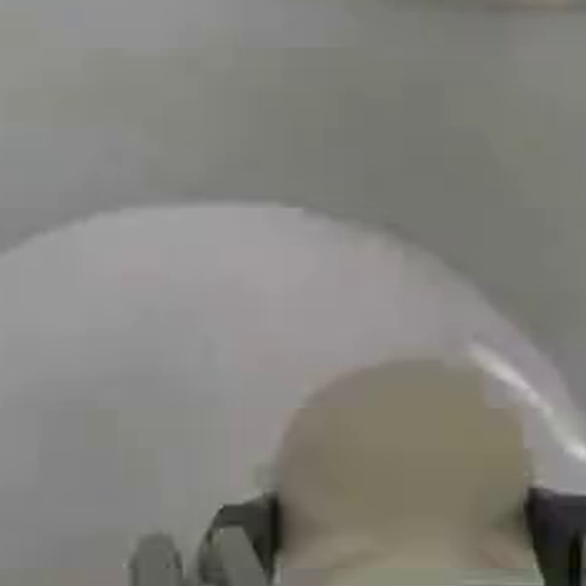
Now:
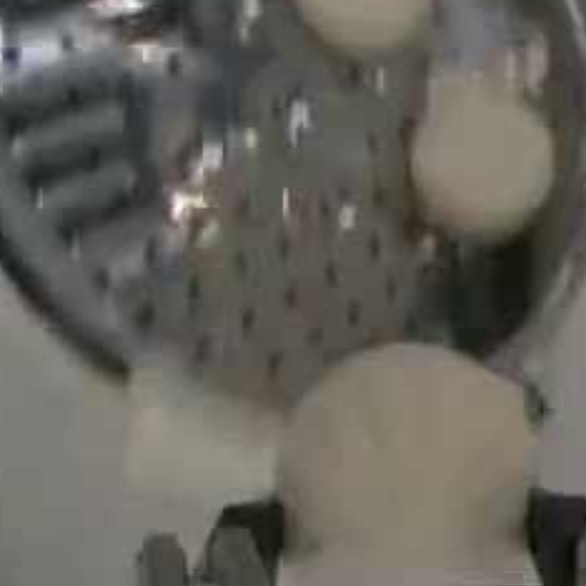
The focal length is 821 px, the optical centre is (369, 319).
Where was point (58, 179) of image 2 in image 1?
out of view
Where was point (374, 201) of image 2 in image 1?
out of view
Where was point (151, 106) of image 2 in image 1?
out of view
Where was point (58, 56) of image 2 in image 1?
out of view
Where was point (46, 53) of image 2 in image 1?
out of view
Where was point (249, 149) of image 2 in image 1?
out of view
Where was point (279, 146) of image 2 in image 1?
out of view
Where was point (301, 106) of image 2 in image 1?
out of view
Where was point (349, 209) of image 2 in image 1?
out of view
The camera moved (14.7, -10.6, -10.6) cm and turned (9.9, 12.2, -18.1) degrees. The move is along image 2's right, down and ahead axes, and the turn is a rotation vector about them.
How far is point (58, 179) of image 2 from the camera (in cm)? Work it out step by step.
In image 1: out of view, so can't triangulate
Depth by eye ≈ 32.5 cm
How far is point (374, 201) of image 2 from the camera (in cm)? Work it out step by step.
In image 1: out of view, so can't triangulate
Depth by eye ≈ 40.8 cm
